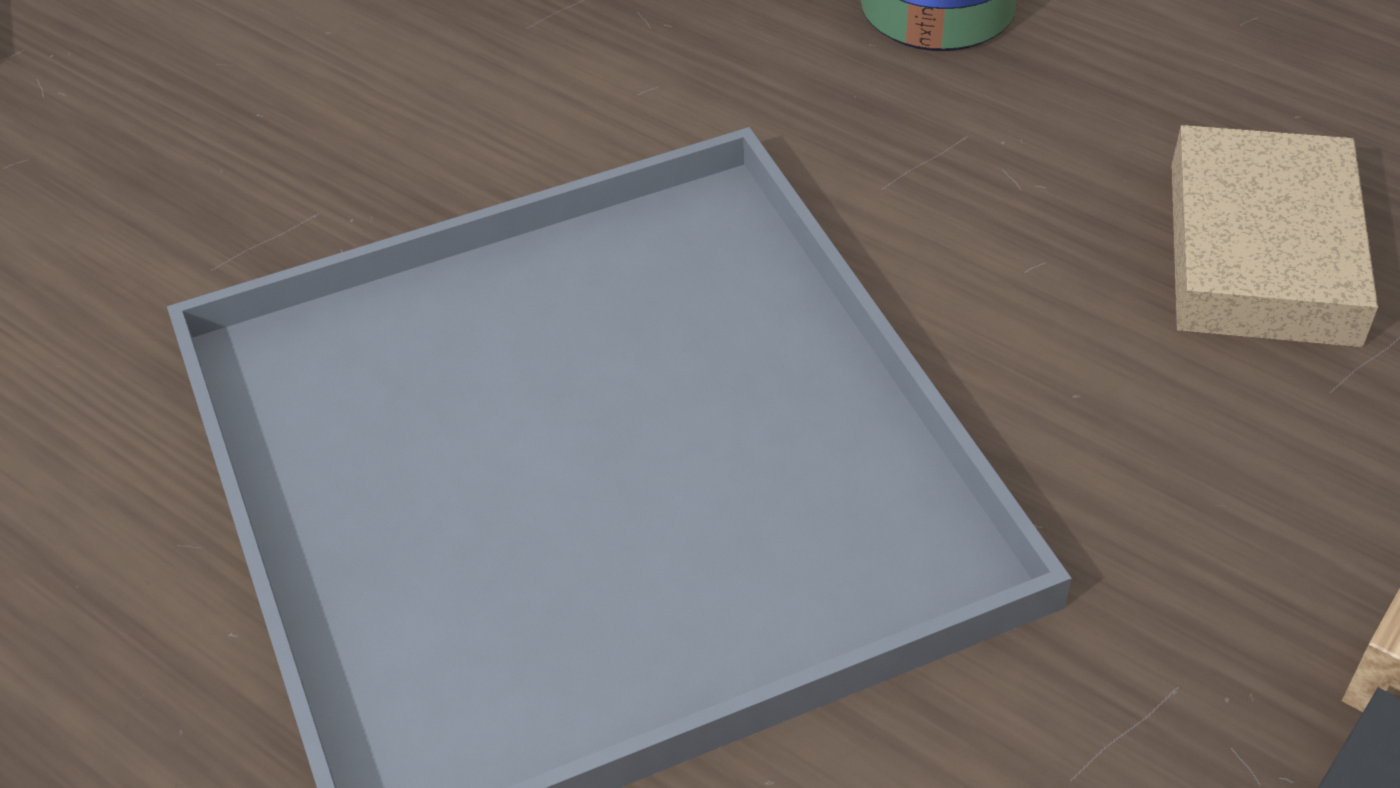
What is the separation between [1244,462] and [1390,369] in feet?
0.30

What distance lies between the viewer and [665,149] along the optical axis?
85.9cm

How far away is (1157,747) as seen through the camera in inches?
24.62

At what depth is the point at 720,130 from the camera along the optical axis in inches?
34.17

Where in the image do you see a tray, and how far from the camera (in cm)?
[595, 482], 71.4 cm

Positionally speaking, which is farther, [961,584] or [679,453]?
[679,453]

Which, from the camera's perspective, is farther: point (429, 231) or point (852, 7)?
point (852, 7)

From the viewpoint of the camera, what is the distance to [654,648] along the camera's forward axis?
0.66 metres

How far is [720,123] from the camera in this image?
87.2 centimetres

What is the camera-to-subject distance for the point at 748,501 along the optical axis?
704 mm

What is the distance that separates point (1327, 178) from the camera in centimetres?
78.8

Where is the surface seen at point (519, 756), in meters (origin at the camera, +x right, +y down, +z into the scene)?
(-0.067, 0.135, 0.628)

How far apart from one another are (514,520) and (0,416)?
24.5 cm

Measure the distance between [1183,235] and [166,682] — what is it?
0.48 m

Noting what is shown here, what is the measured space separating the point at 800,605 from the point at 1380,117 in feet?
1.39

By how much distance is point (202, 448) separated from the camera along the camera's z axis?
737mm

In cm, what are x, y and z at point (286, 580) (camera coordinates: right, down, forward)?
(-16.8, 7.6, 68.5)
